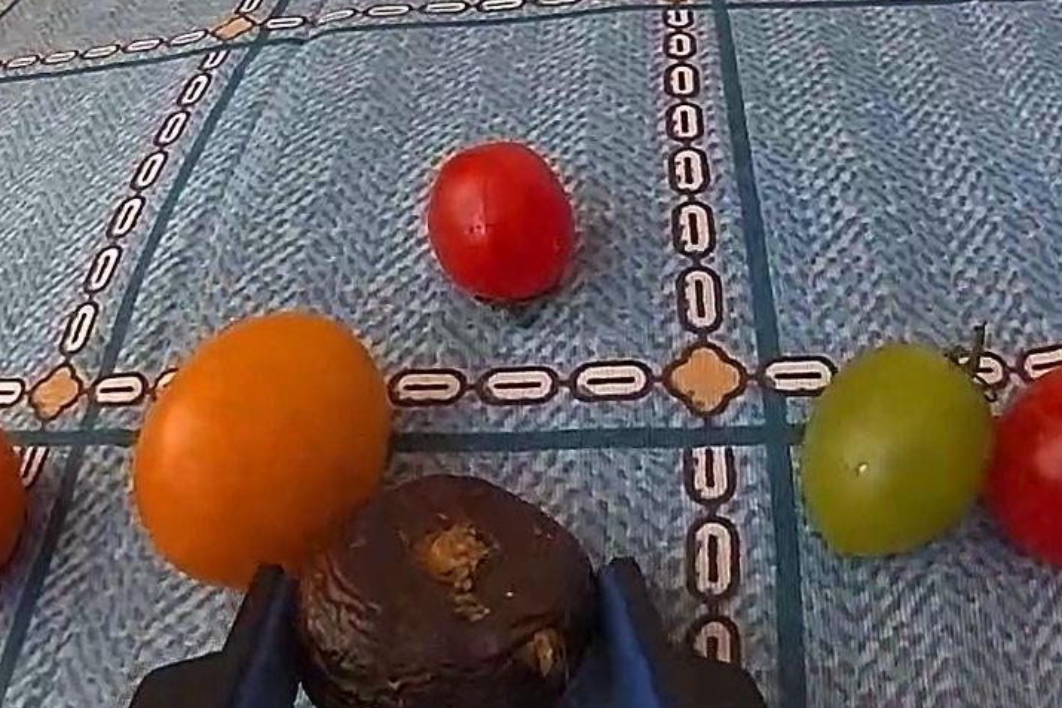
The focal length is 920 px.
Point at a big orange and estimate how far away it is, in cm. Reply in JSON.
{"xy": [260, 450], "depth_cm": 12.3}
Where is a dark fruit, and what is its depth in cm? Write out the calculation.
Position in the image: (450, 604)
Edge pixels: (299, 612), (593, 612)
Size in the image = 593 - 299 = 294 px
Physical size: about 3.6 cm
Depth = focal length * physical size / size in the image = 920 * 3.6 / 294 = 11.3 cm
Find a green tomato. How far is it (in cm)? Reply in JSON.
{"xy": [896, 450], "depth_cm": 11.0}
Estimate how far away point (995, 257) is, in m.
0.15
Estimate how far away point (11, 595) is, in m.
0.15
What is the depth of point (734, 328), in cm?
15.0
